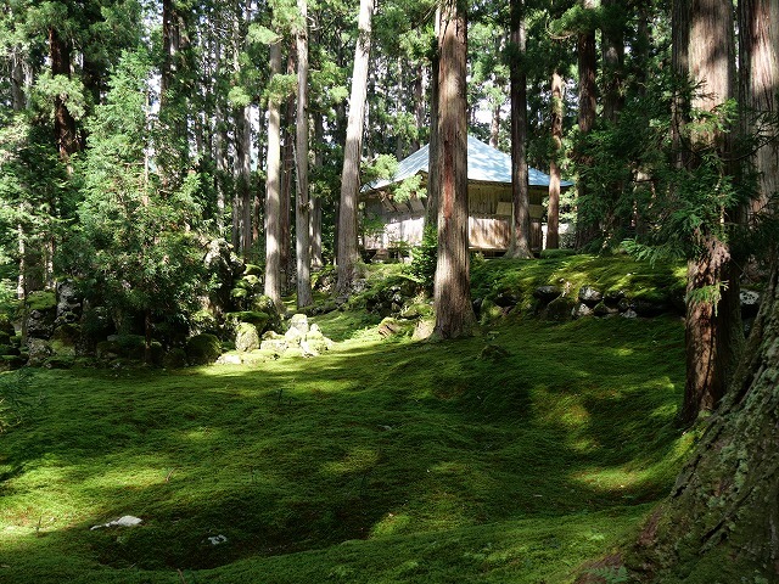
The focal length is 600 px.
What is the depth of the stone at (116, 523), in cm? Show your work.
Opposite edges: (90, 527), (141, 523)
Actual span ≈ 37.0 cm
Apparent span = sqrt((141 - 90)^2 + (527 - 523)^2) = 51 px
Depth = focal length * actual span / apparent span = 600 * 37.0 / 51 = 435.3 cm
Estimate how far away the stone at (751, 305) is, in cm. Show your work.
Opposite edges: (744, 288), (744, 319)
Actual span ≈ 37.8 cm
Apparent span = 319 - 288 = 31 px
Depth = focal length * actual span / apparent span = 600 * 37.8 / 31 = 731.6 cm
